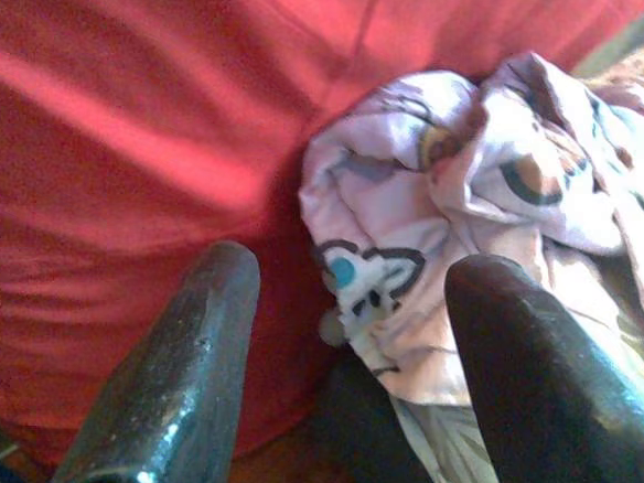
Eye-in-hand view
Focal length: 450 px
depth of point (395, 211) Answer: 375 mm
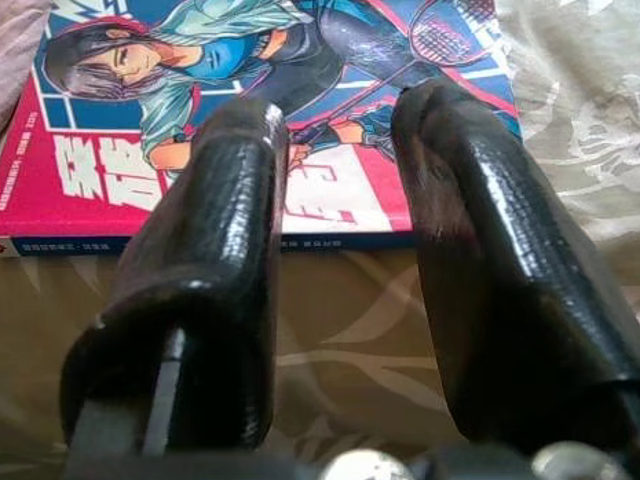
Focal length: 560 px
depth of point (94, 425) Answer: 68 mm
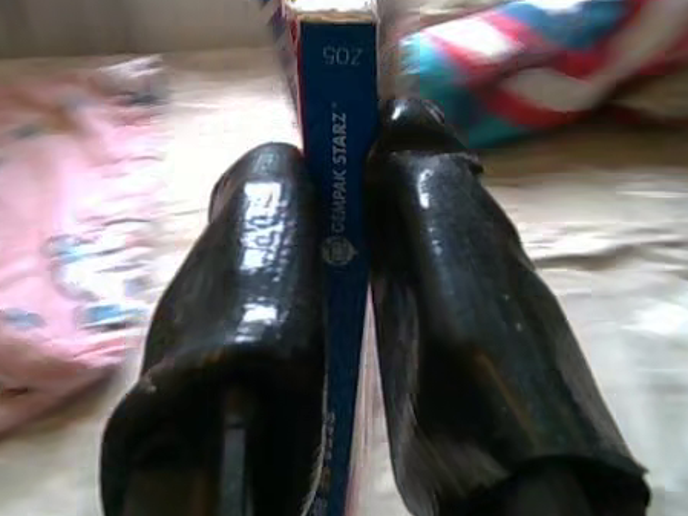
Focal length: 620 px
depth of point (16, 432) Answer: 560 mm
